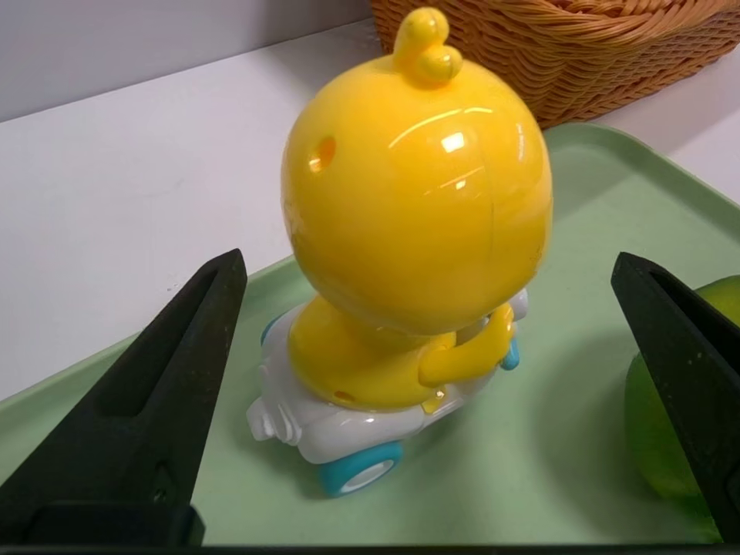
farther item, the surface at (635, 391) vs the surface at (415, 217) ... the surface at (635, 391)
the surface at (664, 395) distance to camera ... 9.6 centimeters
viewer distance to the surface at (423, 319) ... 8.8 centimeters
